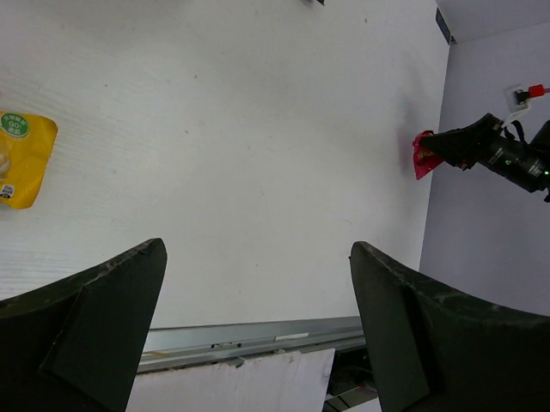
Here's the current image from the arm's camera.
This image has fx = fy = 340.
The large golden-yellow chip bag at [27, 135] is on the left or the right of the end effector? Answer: Easy: left.
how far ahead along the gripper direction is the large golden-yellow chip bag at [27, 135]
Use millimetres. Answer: Around 94 millimetres to go.
